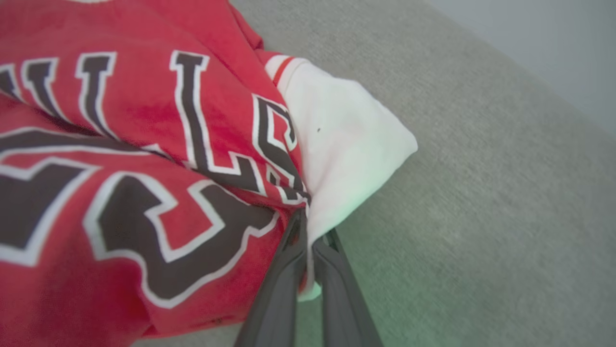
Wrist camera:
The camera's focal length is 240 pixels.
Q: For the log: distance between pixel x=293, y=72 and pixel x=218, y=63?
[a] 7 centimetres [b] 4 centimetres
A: b
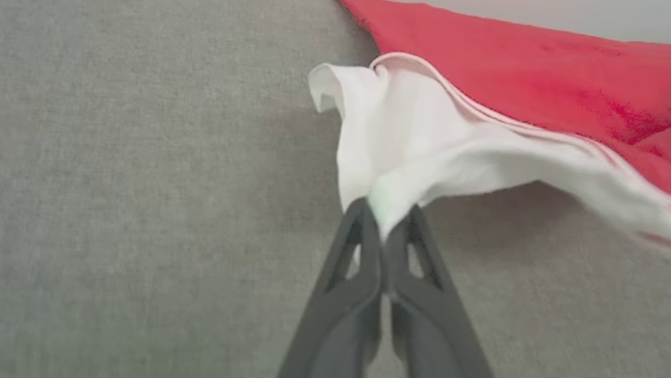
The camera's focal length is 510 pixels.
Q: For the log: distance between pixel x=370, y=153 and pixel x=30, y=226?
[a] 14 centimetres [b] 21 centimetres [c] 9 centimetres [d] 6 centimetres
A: a
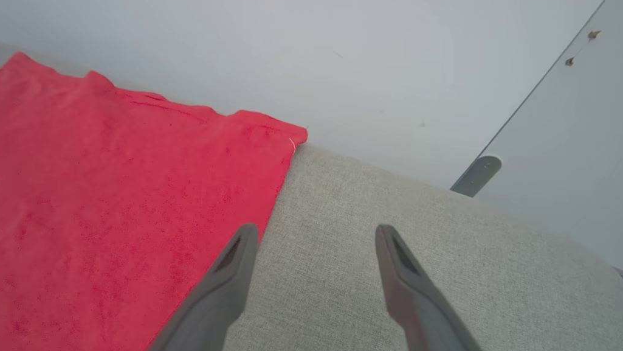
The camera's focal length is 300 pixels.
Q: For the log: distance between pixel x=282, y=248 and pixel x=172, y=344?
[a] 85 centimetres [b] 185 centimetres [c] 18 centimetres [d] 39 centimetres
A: c
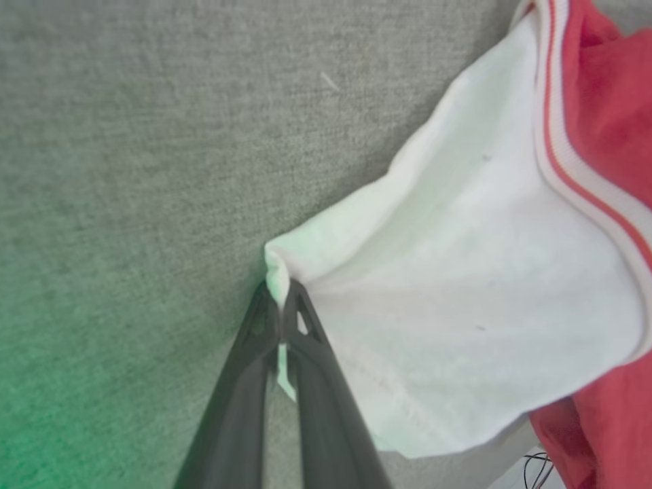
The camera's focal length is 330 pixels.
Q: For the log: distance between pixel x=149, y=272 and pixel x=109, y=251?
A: 1 centimetre
